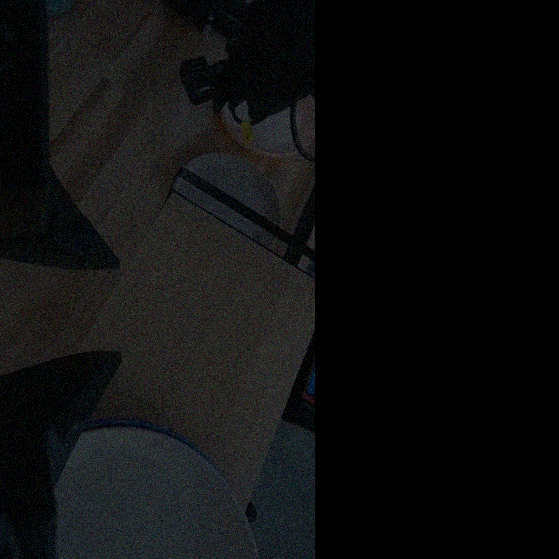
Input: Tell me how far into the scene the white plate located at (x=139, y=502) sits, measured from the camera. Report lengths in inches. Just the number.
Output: 8.5
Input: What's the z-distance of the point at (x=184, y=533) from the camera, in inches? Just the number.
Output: 8.3
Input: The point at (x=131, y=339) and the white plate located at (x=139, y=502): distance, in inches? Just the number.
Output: 4.9
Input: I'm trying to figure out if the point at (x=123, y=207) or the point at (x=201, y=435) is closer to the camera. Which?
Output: point at (x=201, y=435)
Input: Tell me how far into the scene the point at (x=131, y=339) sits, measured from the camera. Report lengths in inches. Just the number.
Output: 10.0
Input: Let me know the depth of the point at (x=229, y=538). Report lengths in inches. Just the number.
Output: 7.9
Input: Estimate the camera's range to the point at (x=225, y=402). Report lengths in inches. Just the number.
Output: 10.2
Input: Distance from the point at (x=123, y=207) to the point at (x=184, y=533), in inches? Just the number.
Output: 15.1
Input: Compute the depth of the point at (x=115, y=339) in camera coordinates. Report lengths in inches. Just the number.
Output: 9.9
